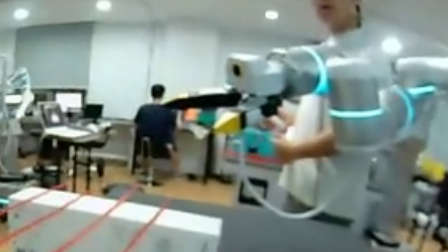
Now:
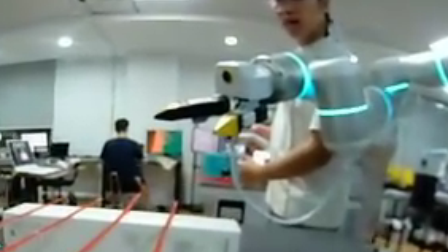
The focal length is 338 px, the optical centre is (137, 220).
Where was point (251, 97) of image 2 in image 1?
[259, 93]
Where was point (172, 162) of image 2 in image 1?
[205, 131]
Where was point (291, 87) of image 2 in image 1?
[305, 84]
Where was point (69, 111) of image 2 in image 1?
[105, 73]
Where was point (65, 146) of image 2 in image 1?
[99, 108]
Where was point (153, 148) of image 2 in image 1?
[187, 116]
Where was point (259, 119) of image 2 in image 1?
[270, 113]
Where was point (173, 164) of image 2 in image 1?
[206, 133]
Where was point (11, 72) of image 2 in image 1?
[48, 32]
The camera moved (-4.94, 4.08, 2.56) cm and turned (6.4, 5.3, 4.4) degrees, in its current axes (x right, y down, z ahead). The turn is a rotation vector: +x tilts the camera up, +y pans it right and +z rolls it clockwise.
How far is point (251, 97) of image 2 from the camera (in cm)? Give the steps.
In image 1: (259, 93)
Lens distortion: too large to triangulate
Estimated depth ≈ 51.3 cm
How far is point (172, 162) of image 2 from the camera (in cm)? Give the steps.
In image 1: (205, 131)
Lens distortion: small
Corrected for the turn = (205, 131) rotated by (-6.4, -5.3, -4.4) degrees = (166, 168)
Disparity in x = 166 - 172 = -6 px, too small to triangulate
Estimated depth ≈ 455.3 cm
